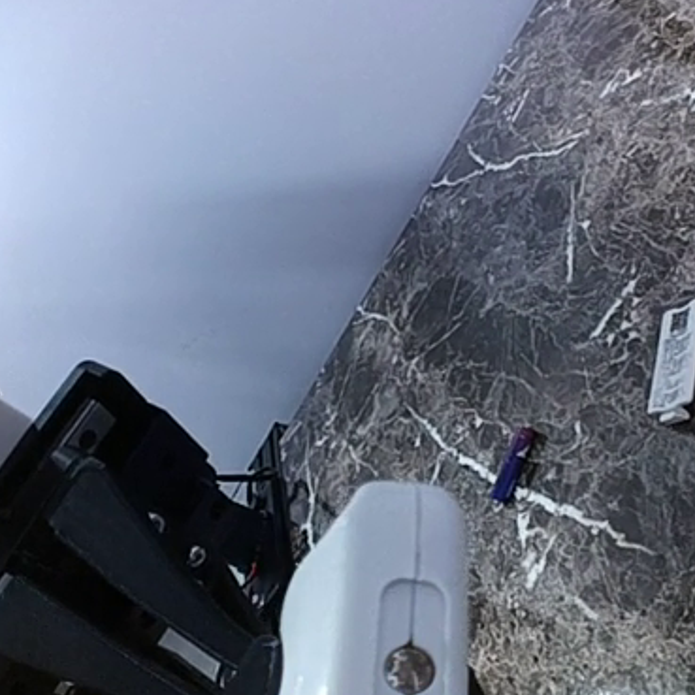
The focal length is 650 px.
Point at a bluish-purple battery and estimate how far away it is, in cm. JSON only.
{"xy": [526, 437], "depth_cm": 33.0}
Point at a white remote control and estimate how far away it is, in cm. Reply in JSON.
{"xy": [677, 364], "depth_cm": 25.2}
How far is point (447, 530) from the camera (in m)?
0.069
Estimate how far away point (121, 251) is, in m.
0.720
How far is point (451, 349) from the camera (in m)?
0.475
